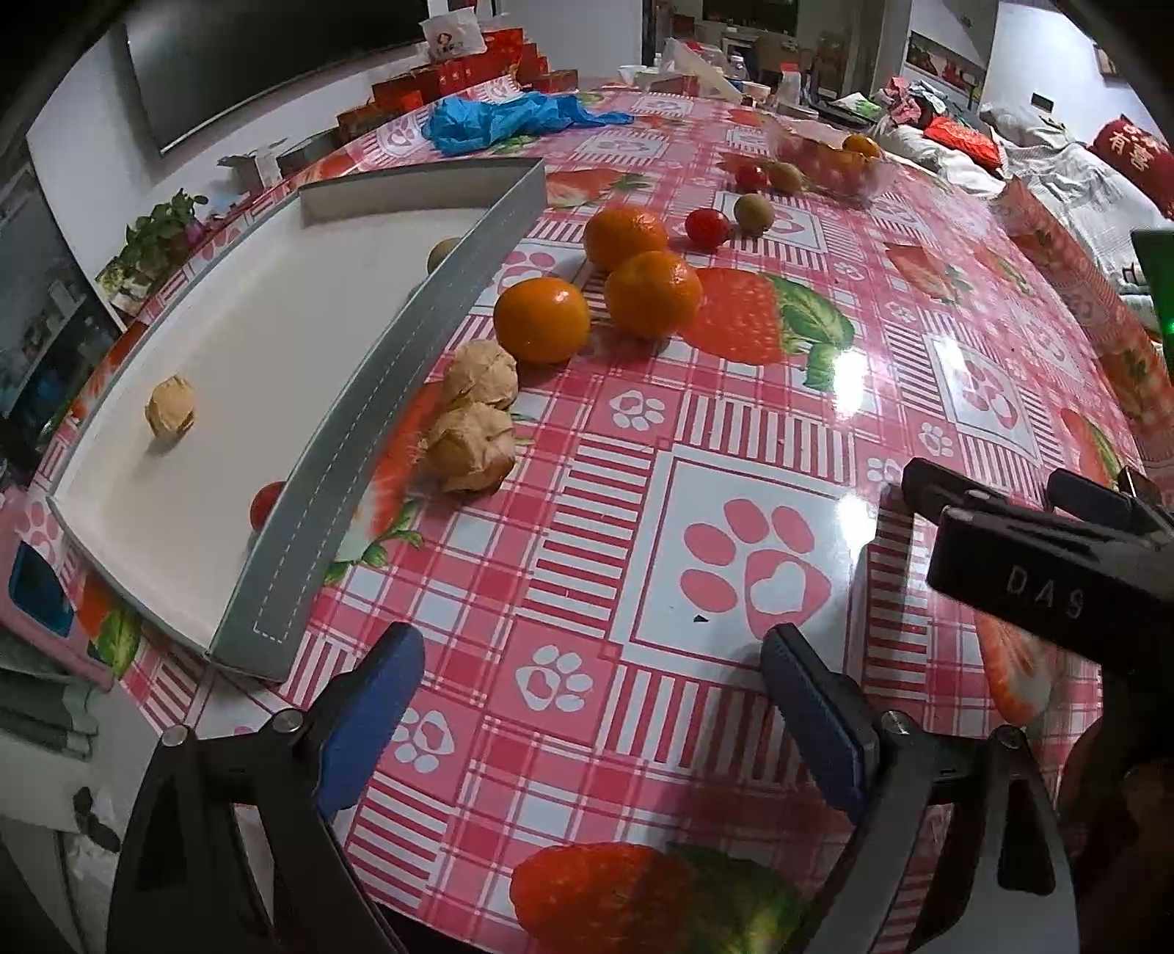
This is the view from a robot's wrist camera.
To back away from the cherry tomato at [258, 505], should the gripper move toward the left or right side of the image?
Options: left | right
=> right
If you stuck a marker halfway between the cherry tomato at [258, 505] and the tan wrinkled nut at [483, 372], which side of the marker would the tan wrinkled nut at [483, 372] be on, right or left?
Options: right | left
=> right
